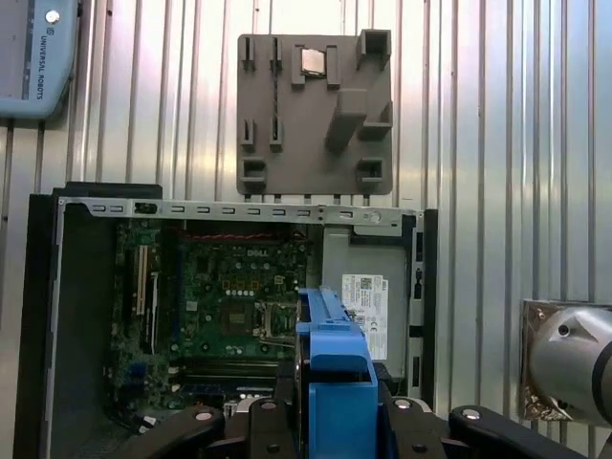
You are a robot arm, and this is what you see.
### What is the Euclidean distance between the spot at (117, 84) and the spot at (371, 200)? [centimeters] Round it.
Approximately 38 cm

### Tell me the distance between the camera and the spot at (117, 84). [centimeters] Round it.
Approximately 51 cm

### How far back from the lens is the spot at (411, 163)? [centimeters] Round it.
Approximately 52 cm

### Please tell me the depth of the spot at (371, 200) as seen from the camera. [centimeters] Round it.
Approximately 51 cm

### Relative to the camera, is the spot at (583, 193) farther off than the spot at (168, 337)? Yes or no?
Yes

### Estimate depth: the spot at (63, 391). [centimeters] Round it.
Approximately 35 cm

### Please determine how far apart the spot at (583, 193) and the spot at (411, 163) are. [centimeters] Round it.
Approximately 25 cm

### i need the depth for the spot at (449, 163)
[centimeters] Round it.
Approximately 52 cm

